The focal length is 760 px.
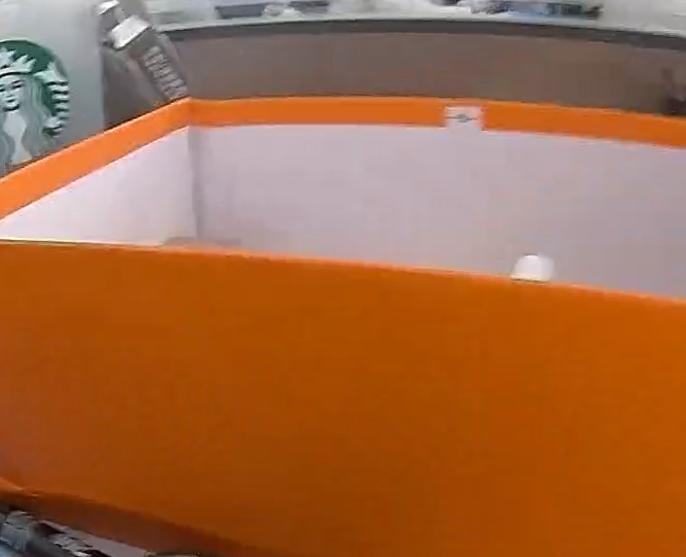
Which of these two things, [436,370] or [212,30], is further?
[212,30]

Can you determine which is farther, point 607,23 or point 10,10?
point 607,23

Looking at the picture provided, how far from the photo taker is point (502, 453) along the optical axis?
161mm

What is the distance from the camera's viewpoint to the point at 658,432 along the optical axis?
147 mm

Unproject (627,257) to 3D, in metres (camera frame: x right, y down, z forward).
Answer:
(0.128, -0.012, 0.331)

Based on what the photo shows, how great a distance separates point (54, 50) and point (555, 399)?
0.360 meters

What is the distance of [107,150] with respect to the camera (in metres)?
0.325

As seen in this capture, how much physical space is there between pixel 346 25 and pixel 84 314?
36.4 cm

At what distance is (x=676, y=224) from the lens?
317mm

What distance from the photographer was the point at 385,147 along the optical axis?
0.353 m

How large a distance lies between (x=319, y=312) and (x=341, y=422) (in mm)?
27

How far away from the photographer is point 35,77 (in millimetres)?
401

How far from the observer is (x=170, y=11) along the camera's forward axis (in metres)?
0.543

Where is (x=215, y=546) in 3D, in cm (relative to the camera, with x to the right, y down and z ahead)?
(-3.6, 7.5, 20.4)

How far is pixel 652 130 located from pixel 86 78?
0.312 meters

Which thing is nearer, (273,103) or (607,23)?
(273,103)

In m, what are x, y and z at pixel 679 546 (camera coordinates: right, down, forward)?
(0.077, 0.057, 0.154)

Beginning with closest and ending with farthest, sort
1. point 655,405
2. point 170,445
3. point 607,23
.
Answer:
point 655,405, point 170,445, point 607,23

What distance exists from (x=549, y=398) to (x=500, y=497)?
0.028m

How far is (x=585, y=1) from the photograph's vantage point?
0.447 m

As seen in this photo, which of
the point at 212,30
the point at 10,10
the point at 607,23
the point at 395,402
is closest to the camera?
the point at 395,402

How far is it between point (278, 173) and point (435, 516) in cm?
23.6

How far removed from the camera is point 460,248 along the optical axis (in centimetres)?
35.9
